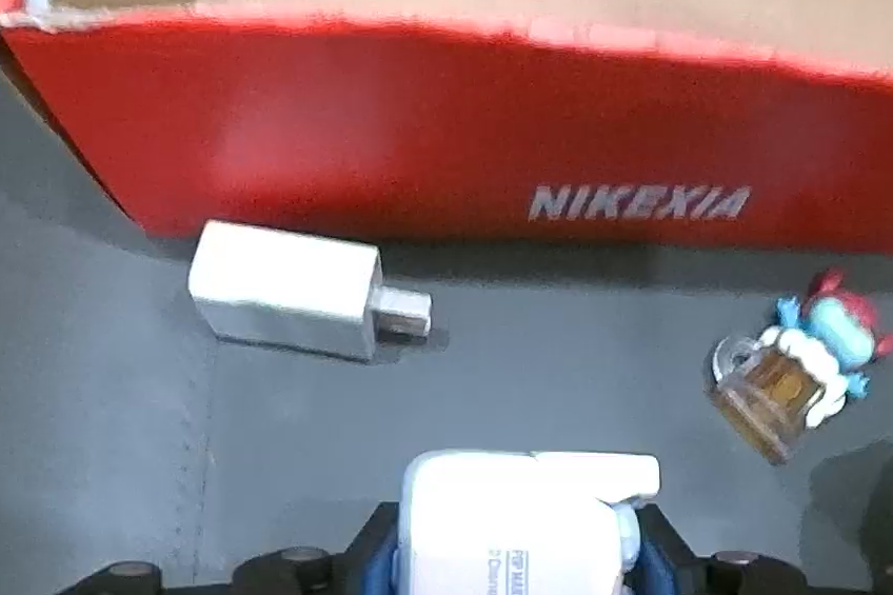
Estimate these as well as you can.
Q: If you guide a person sharing the camera's view toward the white plug adapter by clock directions, with 12 straight ahead, is it closer to 9 o'clock or 3 o'clock?
A: 9 o'clock
Q: Should the camera swing left or right to carry the white plug adapter away from the centre of the view?
A: right
